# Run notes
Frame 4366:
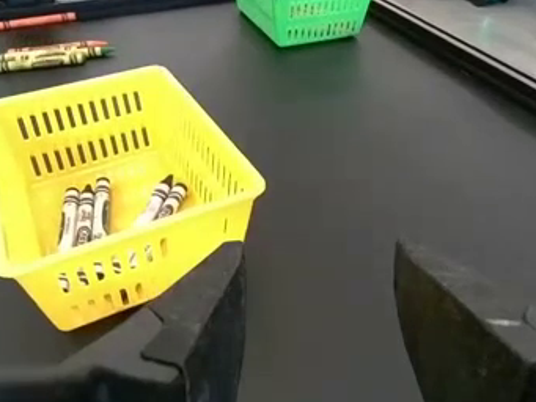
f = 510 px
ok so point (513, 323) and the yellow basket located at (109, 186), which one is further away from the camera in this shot The yellow basket located at (109, 186).
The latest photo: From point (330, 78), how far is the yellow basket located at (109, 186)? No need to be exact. 23 centimeters.
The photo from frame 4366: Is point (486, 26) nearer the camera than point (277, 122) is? No.
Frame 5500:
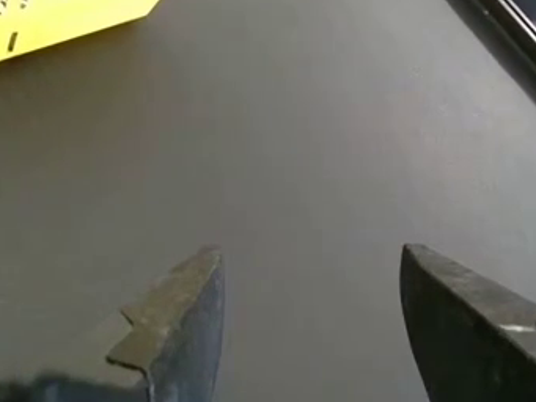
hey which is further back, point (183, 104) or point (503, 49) Point (503, 49).
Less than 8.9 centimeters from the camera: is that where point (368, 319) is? No.
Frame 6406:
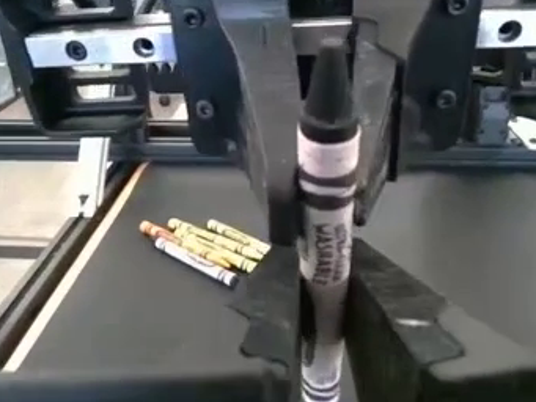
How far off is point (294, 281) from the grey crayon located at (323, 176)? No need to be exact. 2 centimeters.
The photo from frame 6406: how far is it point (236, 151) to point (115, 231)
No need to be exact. 30 centimeters.
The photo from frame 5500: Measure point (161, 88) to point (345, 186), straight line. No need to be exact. 9 centimeters.
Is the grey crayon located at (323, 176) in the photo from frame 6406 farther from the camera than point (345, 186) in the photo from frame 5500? No.
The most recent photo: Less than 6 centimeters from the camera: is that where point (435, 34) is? No.
